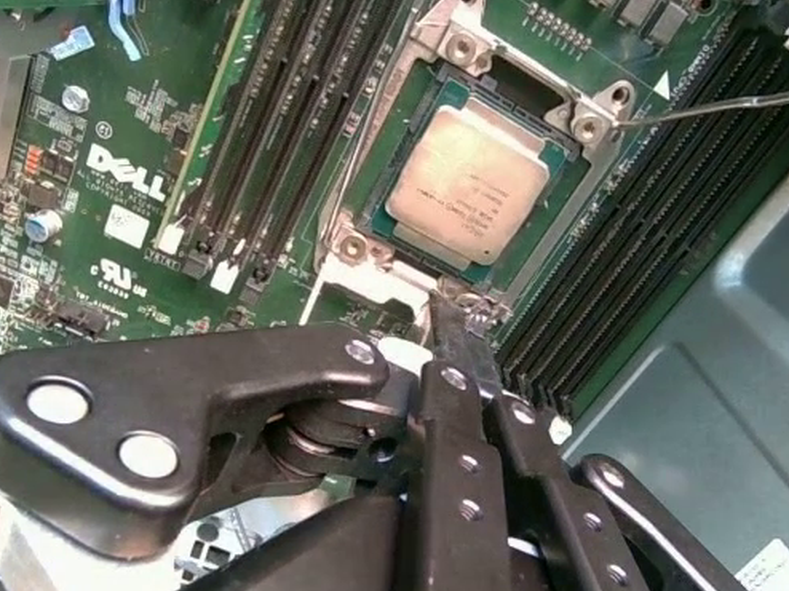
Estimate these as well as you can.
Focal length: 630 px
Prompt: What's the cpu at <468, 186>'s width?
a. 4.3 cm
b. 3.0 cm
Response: a.

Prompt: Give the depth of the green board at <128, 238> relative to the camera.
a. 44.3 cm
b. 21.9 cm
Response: b.

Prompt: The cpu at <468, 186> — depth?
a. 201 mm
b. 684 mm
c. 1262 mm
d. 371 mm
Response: a.

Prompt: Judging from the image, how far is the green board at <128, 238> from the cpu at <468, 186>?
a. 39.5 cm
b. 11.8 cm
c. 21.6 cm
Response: b.

